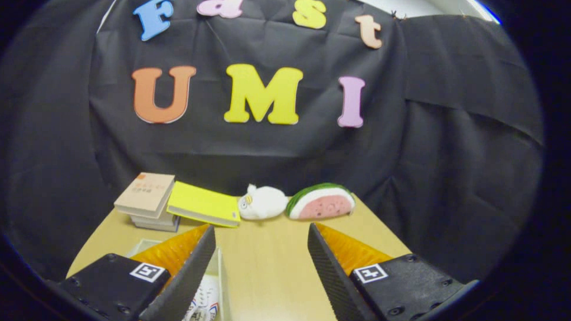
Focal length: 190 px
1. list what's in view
Two gripper fingers with square markers, a table, stacked books or boxes, a yellow book-like item, a white plush, a watermelon-slice item, a pale bin, and colored letters on a black curtain.
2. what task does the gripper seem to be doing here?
possibly tabletop pick-and-place
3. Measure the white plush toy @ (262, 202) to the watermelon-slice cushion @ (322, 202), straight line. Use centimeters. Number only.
22.3
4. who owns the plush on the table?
Can't tell who owns it from a photo.
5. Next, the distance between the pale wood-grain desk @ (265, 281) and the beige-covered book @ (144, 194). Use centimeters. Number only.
48.9
